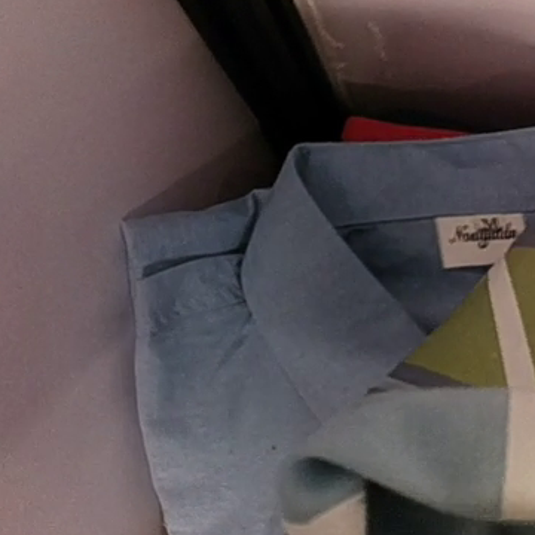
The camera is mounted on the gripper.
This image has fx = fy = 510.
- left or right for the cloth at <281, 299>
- left
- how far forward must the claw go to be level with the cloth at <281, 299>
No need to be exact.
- approximately 0.08 metres
